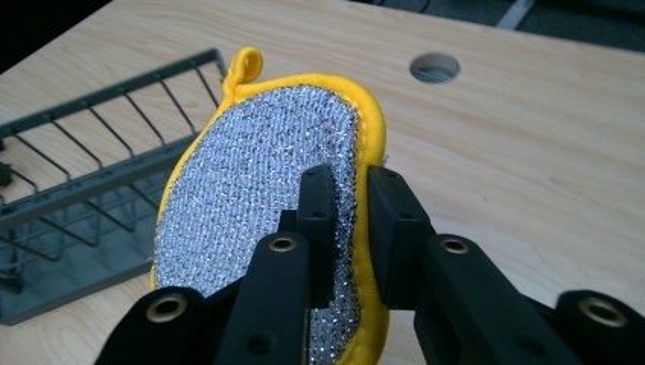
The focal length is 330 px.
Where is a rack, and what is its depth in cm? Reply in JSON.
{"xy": [90, 154], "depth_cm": 33.3}
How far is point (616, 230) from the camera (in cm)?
22.1
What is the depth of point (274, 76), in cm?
37.0
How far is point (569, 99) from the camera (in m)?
0.288
